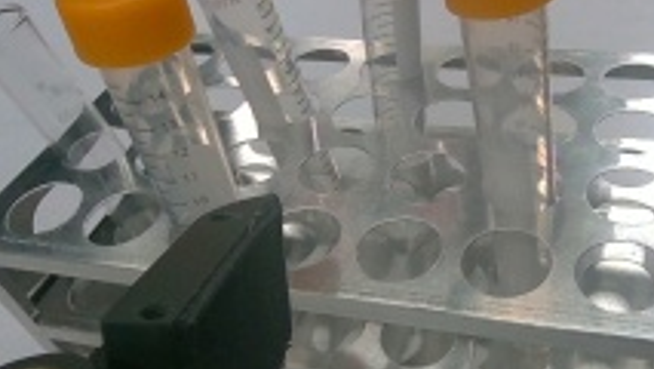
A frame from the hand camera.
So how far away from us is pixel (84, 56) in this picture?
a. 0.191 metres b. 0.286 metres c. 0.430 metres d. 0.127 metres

d.

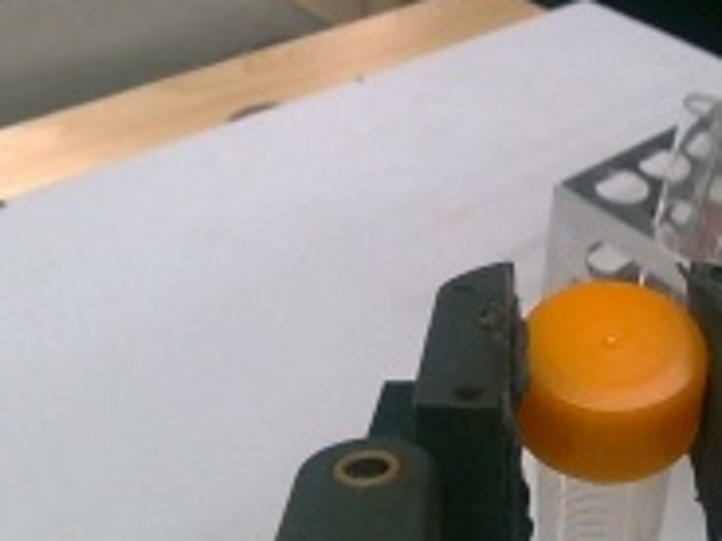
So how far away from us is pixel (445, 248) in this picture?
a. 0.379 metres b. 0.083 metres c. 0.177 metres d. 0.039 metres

a.

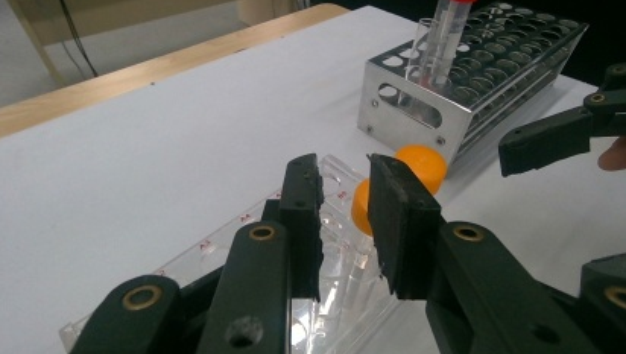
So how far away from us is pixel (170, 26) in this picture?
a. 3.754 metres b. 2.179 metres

b.

